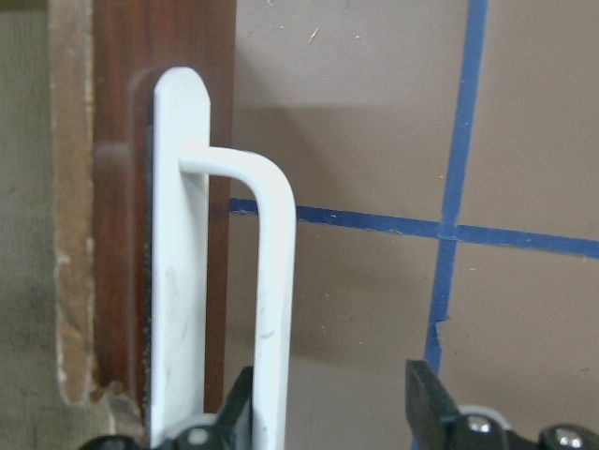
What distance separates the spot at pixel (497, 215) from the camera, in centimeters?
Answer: 24.5 cm
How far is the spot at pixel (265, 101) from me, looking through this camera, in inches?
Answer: 10.9 in
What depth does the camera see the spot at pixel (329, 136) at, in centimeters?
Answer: 26.7 cm
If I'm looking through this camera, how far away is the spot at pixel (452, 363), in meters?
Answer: 0.261 m
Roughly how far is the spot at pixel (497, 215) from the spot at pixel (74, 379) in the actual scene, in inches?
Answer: 8.7 in
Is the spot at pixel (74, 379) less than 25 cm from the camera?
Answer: yes
